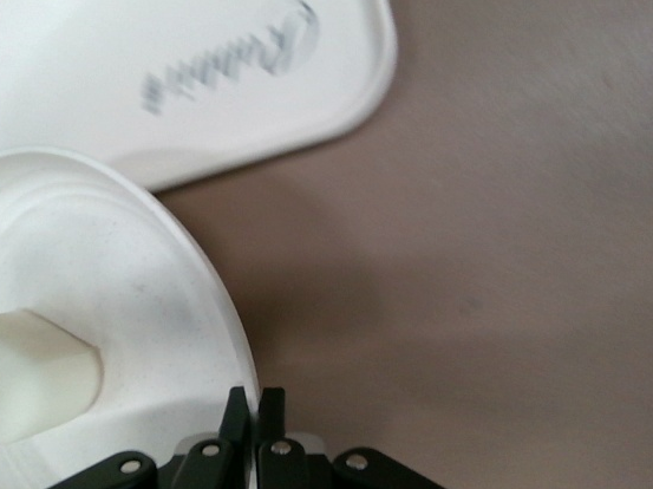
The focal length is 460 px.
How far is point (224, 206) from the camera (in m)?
0.21
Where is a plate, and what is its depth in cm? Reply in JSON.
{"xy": [142, 280], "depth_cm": 18.3}
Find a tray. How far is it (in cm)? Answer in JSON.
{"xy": [142, 67], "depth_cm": 21.3}
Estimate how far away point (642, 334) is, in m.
0.17
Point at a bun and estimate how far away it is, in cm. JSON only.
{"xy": [20, 375], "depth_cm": 17.9}
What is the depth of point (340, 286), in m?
0.20
